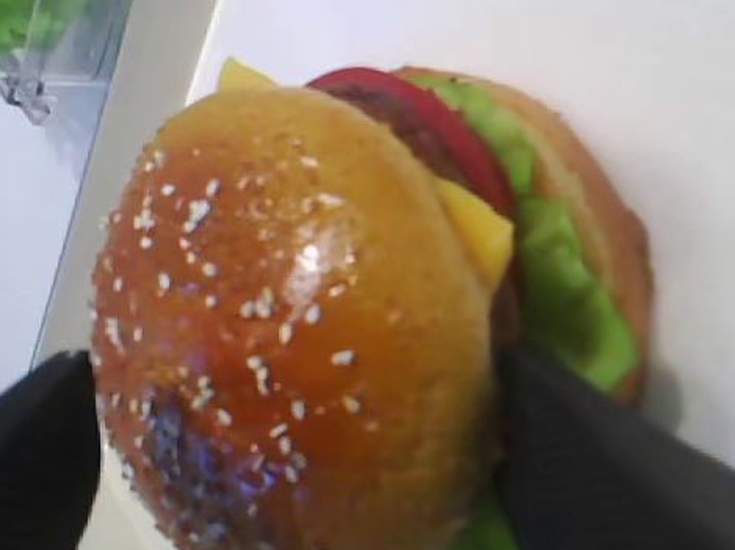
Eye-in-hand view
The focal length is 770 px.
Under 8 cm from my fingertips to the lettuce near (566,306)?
Yes.

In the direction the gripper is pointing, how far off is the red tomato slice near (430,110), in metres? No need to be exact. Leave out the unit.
0.03

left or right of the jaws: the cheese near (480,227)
right

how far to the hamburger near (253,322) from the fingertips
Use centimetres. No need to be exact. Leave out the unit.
3

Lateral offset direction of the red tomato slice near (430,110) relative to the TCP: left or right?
right

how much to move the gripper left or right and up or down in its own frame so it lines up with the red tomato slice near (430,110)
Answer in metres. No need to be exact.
0.03 to the right / 0.04 up

